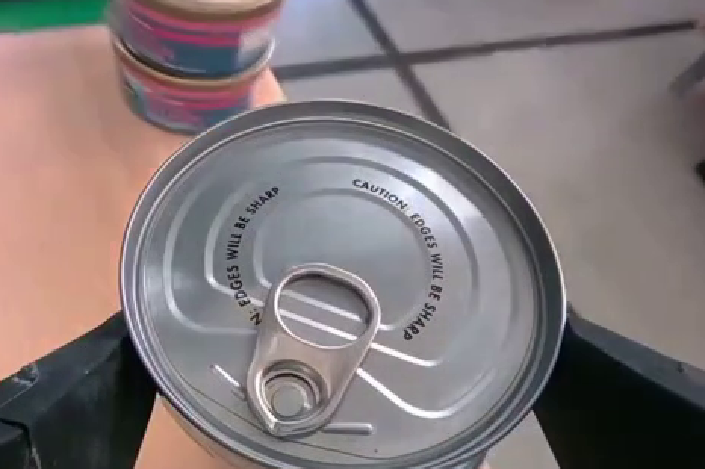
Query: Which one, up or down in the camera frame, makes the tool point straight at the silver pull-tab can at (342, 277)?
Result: Needs to go up.
